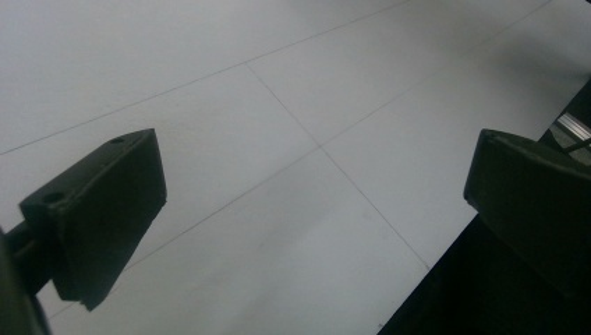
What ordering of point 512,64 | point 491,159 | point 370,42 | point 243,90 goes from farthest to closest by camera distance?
point 512,64 → point 370,42 → point 243,90 → point 491,159

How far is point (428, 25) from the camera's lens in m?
0.33

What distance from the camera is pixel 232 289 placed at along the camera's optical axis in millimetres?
159

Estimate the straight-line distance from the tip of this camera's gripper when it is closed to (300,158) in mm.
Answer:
102

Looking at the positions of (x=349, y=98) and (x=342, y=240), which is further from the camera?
(x=349, y=98)

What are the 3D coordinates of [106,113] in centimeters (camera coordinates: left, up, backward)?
(12.0, 3.4, -19.1)

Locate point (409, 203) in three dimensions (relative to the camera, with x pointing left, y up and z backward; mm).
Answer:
(-80, -25, -213)

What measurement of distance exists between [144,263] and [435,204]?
0.19 meters

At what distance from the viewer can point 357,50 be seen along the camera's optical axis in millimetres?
282

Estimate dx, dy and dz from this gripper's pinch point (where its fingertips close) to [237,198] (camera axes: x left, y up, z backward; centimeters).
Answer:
(4.0, -2.4, -7.7)

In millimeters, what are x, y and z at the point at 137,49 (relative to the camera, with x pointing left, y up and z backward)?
(117, 87, -222)

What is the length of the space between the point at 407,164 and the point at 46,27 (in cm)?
27.9

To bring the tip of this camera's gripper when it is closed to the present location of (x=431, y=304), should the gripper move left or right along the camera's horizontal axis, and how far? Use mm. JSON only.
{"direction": "right", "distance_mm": 77}

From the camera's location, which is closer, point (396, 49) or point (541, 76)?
point (396, 49)

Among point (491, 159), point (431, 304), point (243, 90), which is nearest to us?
point (491, 159)

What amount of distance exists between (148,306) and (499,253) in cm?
22.2

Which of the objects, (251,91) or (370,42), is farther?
(370,42)

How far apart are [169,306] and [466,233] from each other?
195 mm

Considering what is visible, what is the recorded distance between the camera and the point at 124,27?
23.0 cm

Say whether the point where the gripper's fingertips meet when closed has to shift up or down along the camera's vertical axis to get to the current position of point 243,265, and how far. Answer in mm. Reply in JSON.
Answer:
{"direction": "down", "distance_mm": 59}

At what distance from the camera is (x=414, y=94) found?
271mm

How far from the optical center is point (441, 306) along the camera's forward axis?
182mm

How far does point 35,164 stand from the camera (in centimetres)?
16.6

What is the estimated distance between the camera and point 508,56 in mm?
342

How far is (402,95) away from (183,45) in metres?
0.19

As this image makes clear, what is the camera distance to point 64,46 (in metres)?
0.21
